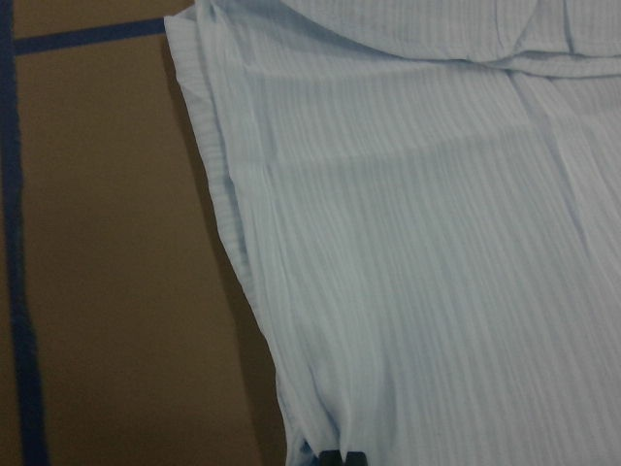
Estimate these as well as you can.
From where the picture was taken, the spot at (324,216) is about 222 millimeters away.
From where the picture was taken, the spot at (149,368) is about 205 millimeters away.
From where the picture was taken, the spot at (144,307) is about 214 millimeters away.
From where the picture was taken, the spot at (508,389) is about 201 millimeters away.
